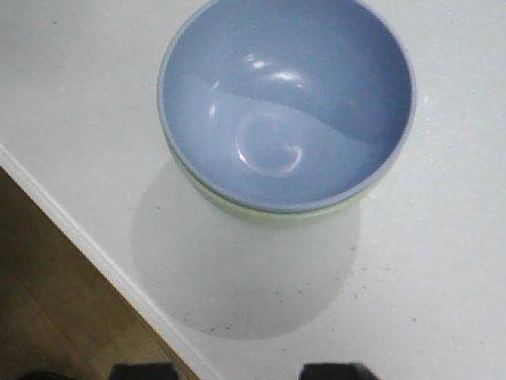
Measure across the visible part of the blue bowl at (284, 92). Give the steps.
Actual size ≈ 13.1 cm
Edges: (158, 104), (411, 104)
Apparent size = 411 − 158 = 253 px
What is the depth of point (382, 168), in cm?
27.8
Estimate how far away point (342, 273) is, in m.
0.329
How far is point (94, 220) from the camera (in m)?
0.350
